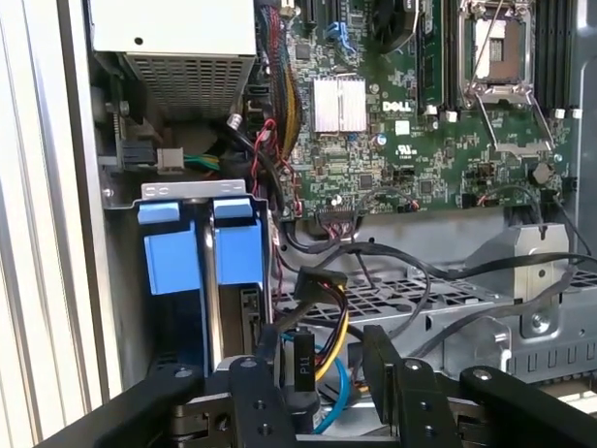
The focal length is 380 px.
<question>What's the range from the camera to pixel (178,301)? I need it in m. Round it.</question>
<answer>about 0.31 metres</answer>
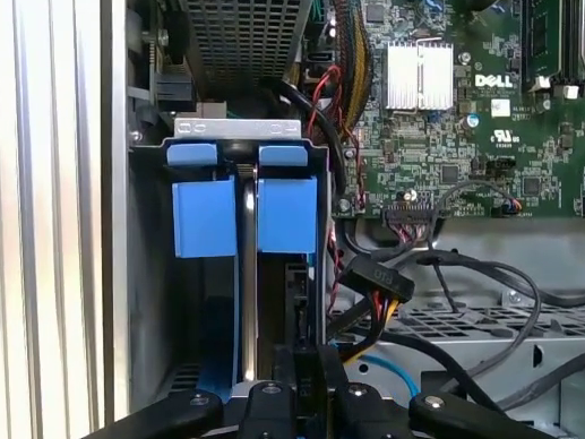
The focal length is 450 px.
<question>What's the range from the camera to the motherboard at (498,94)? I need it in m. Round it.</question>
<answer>about 0.31 metres</answer>
